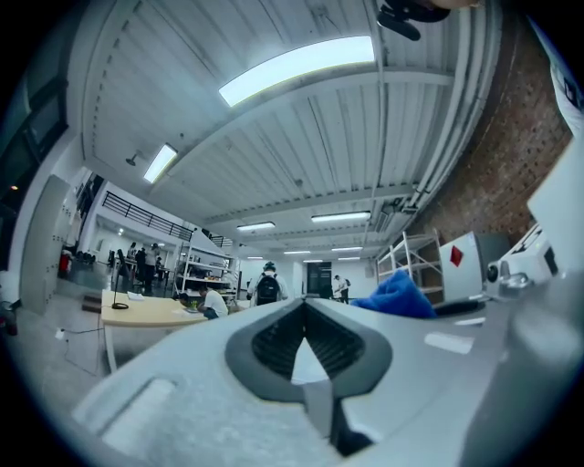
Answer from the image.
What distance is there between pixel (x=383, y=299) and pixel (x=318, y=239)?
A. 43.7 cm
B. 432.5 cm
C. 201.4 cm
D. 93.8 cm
B.
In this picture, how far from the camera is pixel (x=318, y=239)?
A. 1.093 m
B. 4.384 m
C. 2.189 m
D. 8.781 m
B.
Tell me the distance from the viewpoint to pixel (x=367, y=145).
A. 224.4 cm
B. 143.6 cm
B.
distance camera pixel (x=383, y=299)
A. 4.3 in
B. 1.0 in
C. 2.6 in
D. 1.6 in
A.
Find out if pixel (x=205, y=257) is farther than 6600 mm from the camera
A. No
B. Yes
A.
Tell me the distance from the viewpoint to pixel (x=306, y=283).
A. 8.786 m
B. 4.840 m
B.
